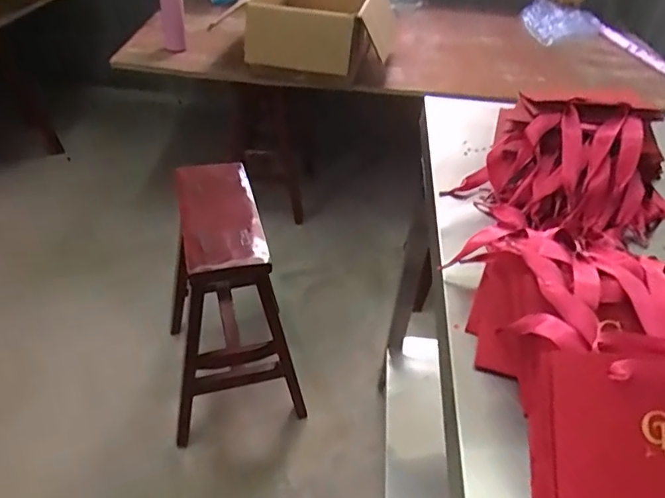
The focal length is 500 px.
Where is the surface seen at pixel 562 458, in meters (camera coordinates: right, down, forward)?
(0.153, 0.139, 0.334)

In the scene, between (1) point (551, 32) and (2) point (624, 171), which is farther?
(1) point (551, 32)

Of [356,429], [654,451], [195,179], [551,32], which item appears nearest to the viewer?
[654,451]

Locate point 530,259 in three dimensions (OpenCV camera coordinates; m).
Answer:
(0.174, 0.009, 0.441)

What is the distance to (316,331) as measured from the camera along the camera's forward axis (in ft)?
5.276

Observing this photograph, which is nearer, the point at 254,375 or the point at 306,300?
the point at 254,375

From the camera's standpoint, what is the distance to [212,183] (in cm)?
116.9

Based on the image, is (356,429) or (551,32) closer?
(356,429)

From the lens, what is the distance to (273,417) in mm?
1271

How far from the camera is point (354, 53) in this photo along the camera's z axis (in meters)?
1.632

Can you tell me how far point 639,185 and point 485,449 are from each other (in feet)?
1.271

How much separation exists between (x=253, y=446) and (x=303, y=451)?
168 millimetres

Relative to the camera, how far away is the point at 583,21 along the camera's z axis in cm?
239.1

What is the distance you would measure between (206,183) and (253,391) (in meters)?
0.514

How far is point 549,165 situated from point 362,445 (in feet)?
2.950

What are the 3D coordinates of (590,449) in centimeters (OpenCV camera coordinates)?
(17.0, 13.3, 33.1)

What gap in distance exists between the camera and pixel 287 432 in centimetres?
127.9

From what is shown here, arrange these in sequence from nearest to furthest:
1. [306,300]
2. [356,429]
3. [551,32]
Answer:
[356,429]
[306,300]
[551,32]

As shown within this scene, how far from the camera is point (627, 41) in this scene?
2183 mm

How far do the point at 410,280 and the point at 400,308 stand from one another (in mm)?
94

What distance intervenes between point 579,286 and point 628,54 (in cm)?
215.1

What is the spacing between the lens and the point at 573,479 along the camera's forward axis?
0.330 meters

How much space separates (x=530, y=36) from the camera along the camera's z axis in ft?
7.156
